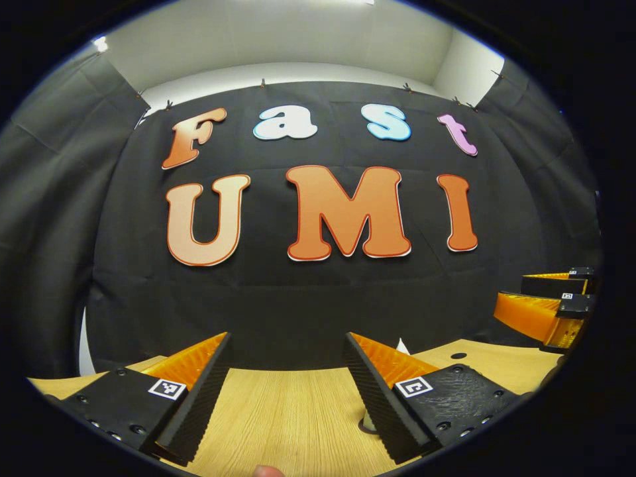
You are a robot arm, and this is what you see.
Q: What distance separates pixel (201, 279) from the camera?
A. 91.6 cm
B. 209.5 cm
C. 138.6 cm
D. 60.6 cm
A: D
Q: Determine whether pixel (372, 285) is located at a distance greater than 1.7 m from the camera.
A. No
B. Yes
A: A
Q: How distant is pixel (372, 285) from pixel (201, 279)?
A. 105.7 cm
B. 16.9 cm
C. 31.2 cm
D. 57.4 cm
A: D
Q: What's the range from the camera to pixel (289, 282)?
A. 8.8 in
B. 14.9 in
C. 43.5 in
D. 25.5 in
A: D
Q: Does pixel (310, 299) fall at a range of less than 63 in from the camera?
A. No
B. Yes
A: B
